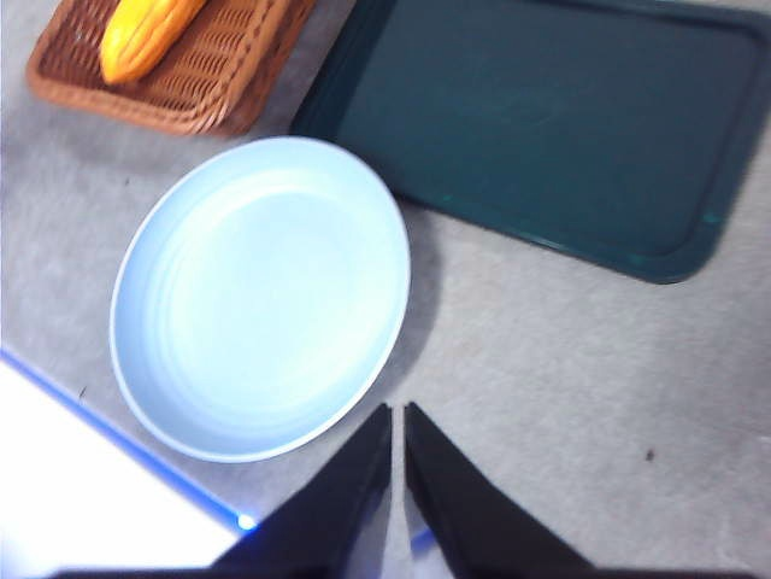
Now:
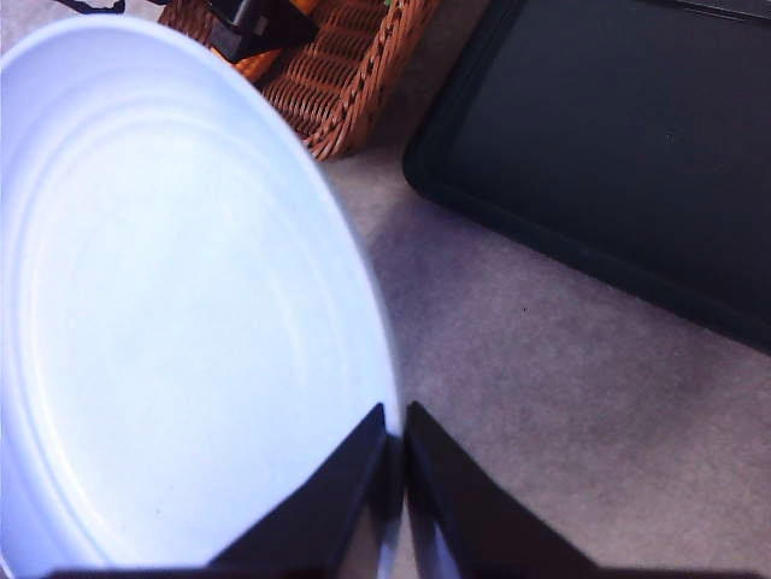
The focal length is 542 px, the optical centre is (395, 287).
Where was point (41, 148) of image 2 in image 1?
out of view
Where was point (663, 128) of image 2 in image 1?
[500, 93]
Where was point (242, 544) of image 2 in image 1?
on the gripper
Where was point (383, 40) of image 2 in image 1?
[259, 24]
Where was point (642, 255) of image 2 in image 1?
[489, 195]
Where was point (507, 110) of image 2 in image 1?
[376, 88]
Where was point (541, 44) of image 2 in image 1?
[401, 32]
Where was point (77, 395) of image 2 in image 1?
out of view
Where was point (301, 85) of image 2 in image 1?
[192, 76]
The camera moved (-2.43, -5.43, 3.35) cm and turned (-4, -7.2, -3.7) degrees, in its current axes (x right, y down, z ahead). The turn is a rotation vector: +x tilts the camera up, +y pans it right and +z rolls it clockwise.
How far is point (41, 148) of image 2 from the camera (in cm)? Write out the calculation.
Same point in image 1: out of view, so can't triangulate
Depth by eye: about 18.6 cm
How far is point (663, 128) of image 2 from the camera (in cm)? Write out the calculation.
Same point in image 1: (500, 93)
Lens distortion: small
Without the rotation = (500, 93) rotated by (4, 7.2, 3.7) degrees = (592, 51)
Parallax in y = 51 - 128 = -77 px
Pixels from centre = 51 - 287 = -236 px
Depth = (focal length * move down - pixels from centre * move ahead) / parallax = (542 * (-5.43) - (-236) * 3.35) / (-77) = (-2943.06 - (-790.6)) / (-77) = -2152.46 / (-77) = 28.0 cm
